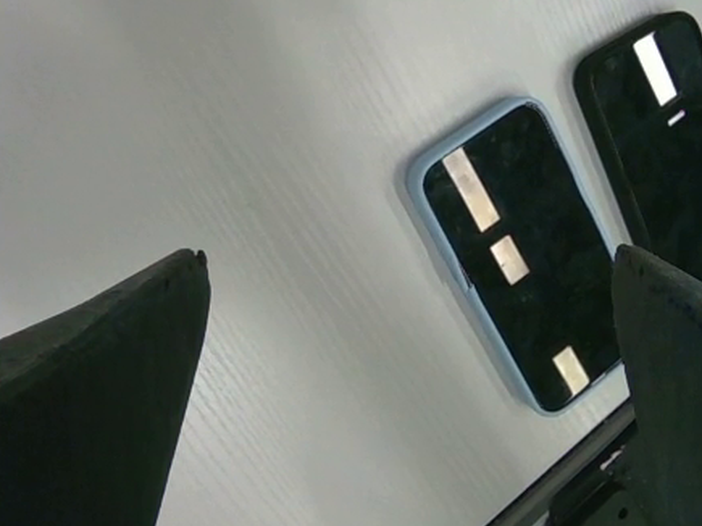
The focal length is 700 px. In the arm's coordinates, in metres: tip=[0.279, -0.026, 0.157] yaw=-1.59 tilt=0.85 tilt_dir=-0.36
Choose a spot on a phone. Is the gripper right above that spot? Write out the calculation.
Phone: at (497, 192)
Spot straight below the gripper: (279, 188)
Gap right in the picture: about 0.097 m
Gap up in the picture: about -0.005 m
Picture right, in the arm's axes = (cos(yaw), sin(yaw)) = (cos(-1.59), sin(-1.59)) = (-0.019, -1.000)
Picture up, in the arm's axes = (-sin(yaw), cos(yaw)) = (1.000, -0.019)
Move = gap right * picture right + gap up * picture up = 0.097 * (-0.019, -1.000) + (-0.005) * (1.000, -0.019) = (-0.007, -0.097) m
Goal = tip + move = (0.279, -0.026) + (-0.007, -0.097) = (0.272, -0.123) m
Length of the move = sqrt((-0.007)^2 + (-0.097)^2) = 0.097 m
Lined up (within 0.02 m)? 0.097 >= 0.02, so no
